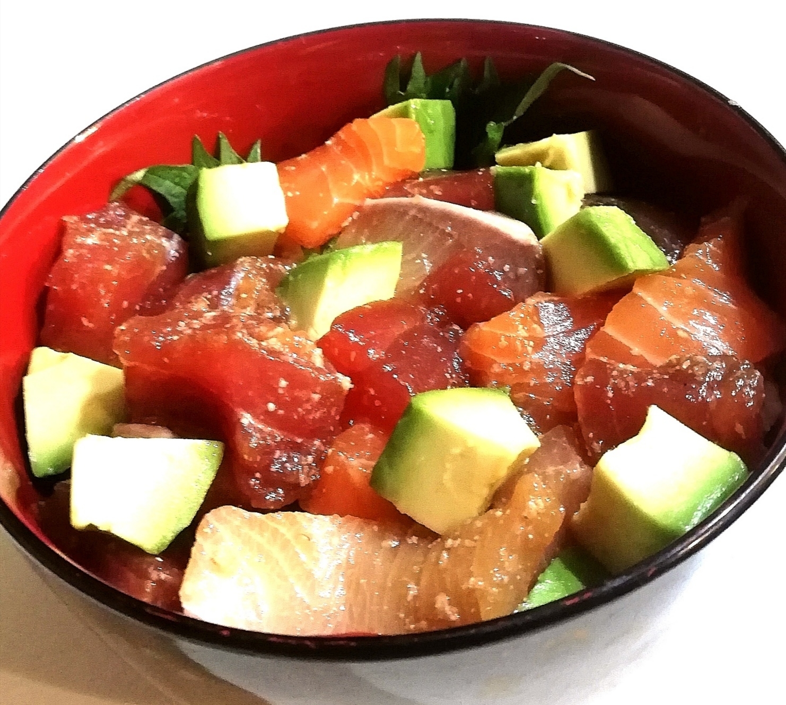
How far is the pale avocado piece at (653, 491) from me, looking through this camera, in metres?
Roughly 0.172 metres
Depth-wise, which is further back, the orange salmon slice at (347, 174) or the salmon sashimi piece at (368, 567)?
The orange salmon slice
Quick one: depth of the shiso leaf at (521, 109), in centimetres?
Roughly 23.5 centimetres
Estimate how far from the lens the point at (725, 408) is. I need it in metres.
Roughly 0.181 metres
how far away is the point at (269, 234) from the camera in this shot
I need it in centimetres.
Roughly 22.4 centimetres
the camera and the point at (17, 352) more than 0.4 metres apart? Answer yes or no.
No
